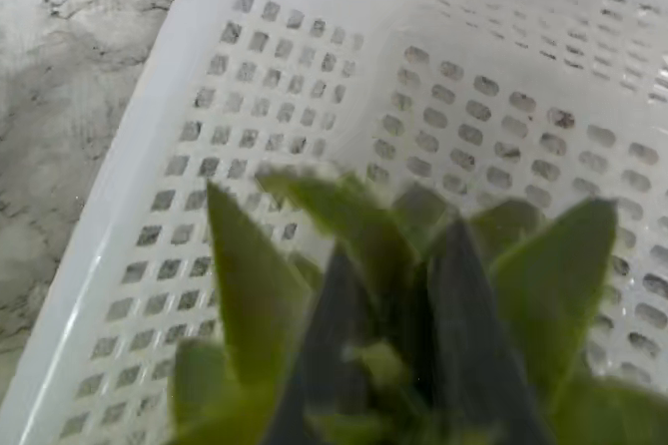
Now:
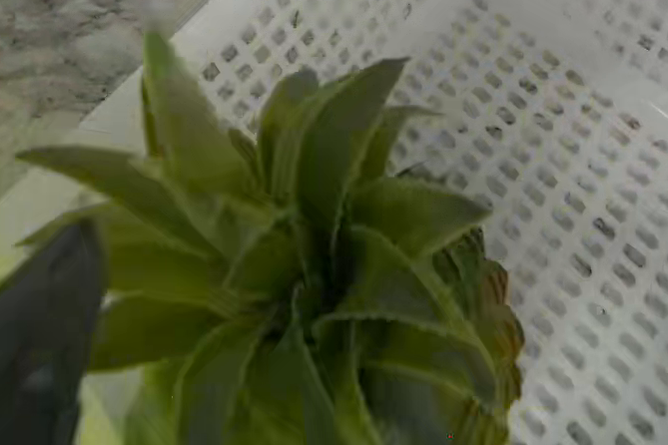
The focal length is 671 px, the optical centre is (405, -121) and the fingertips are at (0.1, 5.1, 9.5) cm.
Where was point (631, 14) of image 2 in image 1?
[603, 48]
